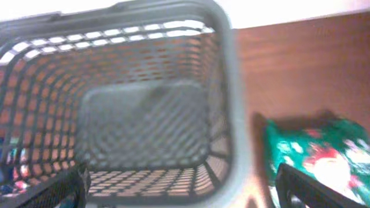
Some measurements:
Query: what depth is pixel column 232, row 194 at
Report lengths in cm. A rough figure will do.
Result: approximately 20 centimetres
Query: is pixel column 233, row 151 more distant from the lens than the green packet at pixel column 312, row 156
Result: no
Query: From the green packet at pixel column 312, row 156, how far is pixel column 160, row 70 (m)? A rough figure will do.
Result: approximately 0.39 metres
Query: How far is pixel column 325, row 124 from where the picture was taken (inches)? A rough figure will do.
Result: approximately 18 inches
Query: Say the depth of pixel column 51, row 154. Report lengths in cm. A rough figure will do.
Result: approximately 43 centimetres
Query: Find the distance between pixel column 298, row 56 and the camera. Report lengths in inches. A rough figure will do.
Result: approximately 21 inches
